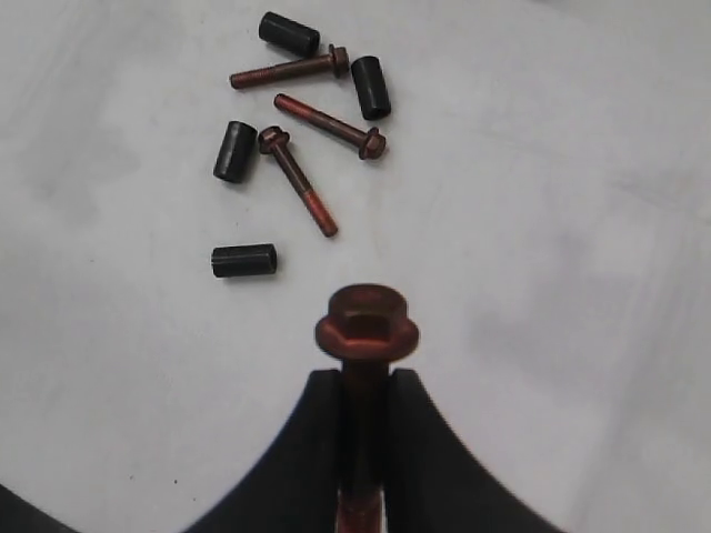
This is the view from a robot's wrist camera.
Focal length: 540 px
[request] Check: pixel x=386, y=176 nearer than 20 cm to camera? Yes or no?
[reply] no
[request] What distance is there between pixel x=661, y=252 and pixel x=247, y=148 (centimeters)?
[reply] 24.6 cm
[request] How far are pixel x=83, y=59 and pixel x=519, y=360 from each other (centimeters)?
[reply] 33.3 cm
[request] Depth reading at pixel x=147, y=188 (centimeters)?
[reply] 33.9 cm
